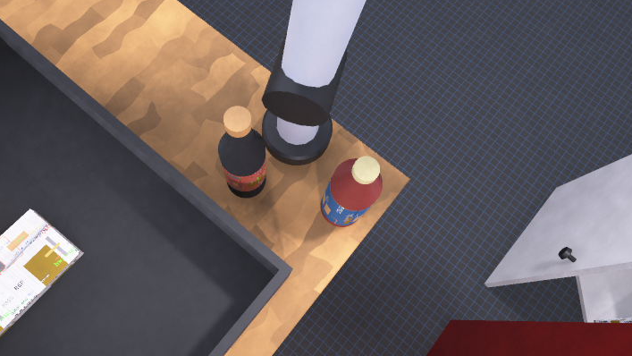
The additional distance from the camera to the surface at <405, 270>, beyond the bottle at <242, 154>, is 0.770 m.
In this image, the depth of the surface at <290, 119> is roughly 0.585 m.
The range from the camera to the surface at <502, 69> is 1.534 m.
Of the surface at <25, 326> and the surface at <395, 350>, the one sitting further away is the surface at <395, 350>.
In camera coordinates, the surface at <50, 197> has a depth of 0.673 m.
